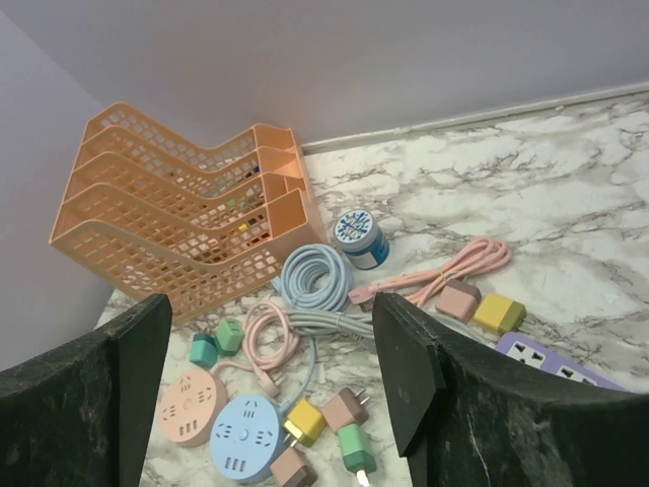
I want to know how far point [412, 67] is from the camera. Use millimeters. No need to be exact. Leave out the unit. 730
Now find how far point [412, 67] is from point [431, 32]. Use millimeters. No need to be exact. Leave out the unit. 66
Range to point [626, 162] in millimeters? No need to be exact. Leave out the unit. 598
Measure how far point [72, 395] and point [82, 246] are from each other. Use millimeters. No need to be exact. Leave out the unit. 604
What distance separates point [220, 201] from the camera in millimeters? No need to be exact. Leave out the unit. 801
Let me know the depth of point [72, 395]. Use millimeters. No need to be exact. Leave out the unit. 76
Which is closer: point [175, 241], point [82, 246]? point [82, 246]
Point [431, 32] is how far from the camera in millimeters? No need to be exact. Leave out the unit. 673
